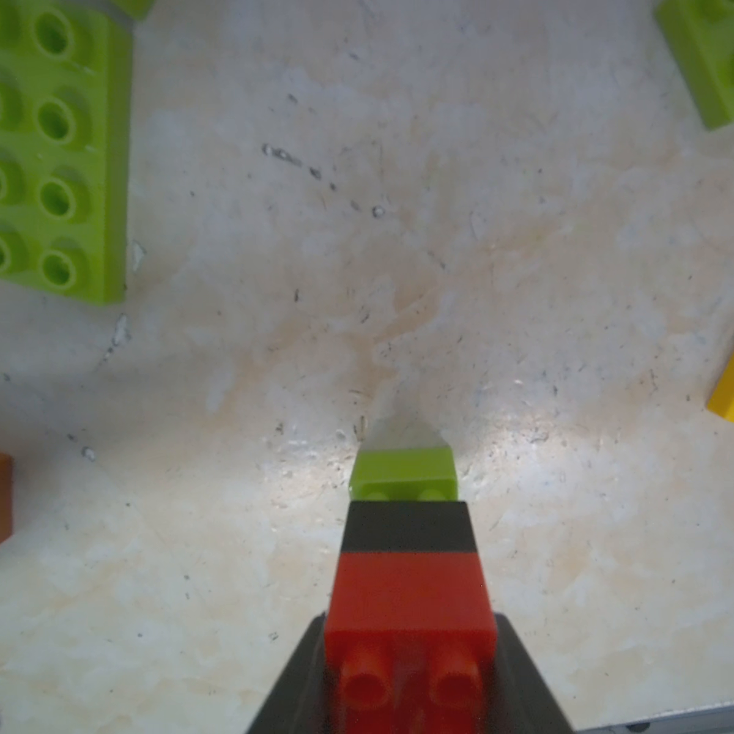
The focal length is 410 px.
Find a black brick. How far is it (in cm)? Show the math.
Pixel: (410, 525)
Endpoints: (345, 527), (471, 526)
Apparent span = √((471 − 345)² + (527 − 526)²) = 126 px
Physical span ≈ 2.9 cm
Distance from the camera = focal length × physical span ÷ apparent span = 410 × 2.9 ÷ 126 = 9.4 cm
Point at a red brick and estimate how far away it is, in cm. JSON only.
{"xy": [410, 592], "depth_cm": 7.7}
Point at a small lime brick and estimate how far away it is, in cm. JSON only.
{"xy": [402, 473], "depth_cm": 11.7}
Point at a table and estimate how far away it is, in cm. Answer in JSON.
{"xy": [534, 222], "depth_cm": 11.5}
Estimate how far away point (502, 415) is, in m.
0.133
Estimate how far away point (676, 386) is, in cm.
13.0
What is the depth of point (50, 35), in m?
0.095
